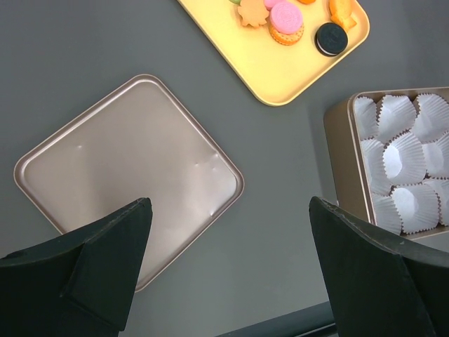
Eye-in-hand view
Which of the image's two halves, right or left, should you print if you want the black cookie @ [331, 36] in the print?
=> Right
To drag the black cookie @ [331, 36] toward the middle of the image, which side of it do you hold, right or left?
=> Left
